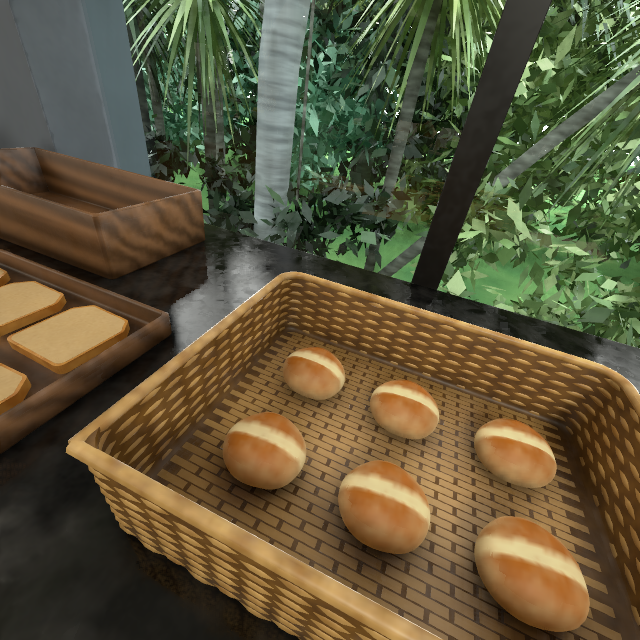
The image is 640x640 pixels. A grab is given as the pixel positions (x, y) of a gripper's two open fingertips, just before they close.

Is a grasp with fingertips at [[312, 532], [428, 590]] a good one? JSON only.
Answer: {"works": false, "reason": "slips"}

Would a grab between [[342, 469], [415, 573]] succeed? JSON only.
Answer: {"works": true}

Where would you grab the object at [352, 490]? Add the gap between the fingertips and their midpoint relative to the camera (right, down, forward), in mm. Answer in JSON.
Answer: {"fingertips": [[334, 476], [431, 551]], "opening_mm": 90, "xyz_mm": [49, 158, 255]}

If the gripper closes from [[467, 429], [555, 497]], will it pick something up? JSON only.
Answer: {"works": true}

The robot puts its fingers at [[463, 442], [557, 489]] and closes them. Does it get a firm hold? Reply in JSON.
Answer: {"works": true}

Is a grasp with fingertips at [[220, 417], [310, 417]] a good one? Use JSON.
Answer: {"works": false, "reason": "slips"}

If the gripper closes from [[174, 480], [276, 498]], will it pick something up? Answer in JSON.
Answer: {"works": false, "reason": "slips"}

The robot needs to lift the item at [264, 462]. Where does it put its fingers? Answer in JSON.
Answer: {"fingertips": [[219, 446], [310, 465]]}

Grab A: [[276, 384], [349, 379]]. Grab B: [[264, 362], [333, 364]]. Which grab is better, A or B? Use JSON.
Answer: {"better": "A", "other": "blocked"}

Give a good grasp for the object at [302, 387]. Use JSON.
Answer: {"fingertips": [[275, 374], [349, 383]]}

